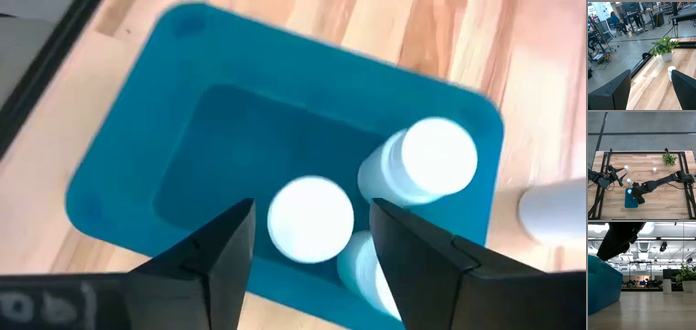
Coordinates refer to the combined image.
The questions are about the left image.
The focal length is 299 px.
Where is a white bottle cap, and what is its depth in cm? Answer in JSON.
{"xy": [311, 220], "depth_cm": 12.7}
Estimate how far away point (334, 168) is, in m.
0.21
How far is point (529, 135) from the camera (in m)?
0.22
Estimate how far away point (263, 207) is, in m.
0.20
